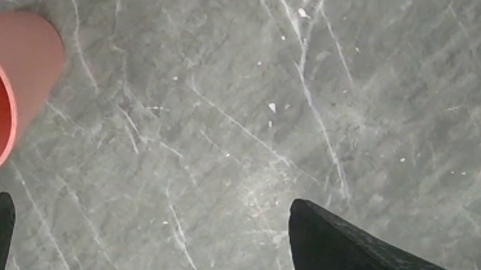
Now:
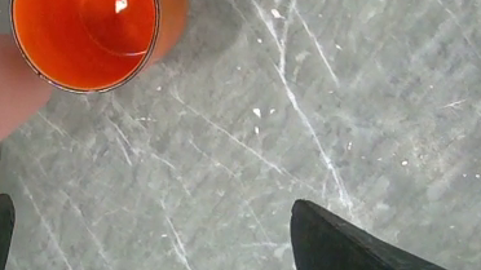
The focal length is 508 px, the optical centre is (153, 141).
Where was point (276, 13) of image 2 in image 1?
[302, 12]
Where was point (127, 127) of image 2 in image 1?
[137, 115]
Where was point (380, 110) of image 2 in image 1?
[388, 111]
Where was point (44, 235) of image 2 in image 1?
[35, 221]
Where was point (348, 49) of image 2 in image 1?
[366, 52]
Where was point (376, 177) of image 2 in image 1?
[376, 172]
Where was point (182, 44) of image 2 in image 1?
[205, 35]
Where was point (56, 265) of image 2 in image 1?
[45, 251]
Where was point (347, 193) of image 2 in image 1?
[347, 185]
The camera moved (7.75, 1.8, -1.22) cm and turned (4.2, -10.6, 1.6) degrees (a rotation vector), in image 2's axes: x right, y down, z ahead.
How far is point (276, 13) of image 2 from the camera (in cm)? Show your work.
Same point in image 1: (302, 12)
Lens distortion: small
With the camera's turn undone = (302, 12) rotated by (-4.2, 10.6, -1.6) degrees = (404, 37)
Parallax in x = 404 - 276 = 128 px
Pixels from centre = 404 - 153 = 251 px
Depth = (focal length * move right - pixels from centre * move ahead) / parallax = (508 * 7.75 - 251 * (-1.22)) / 128 = (3937 - (-306.22)) / 128 = 4243.22 / 128 = 33.2 cm
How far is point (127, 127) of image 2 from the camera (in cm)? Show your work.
Same point in image 1: (137, 115)
Lens distortion: small
With the camera's turn undone = (137, 115) rotated by (-4.2, 10.6, -1.6) degrees = (231, 151)
Parallax in x = 231 - 127 = 104 px
Pixels from centre = 231 - 153 = 78 px
Depth = (focal length * move right - pixels from centre * move ahead) / parallax = (508 * 7.75 - 78 * (-1.22)) / 104 = (3937 - (-95.16)) / 104 = 4032.16 / 104 = 38.8 cm
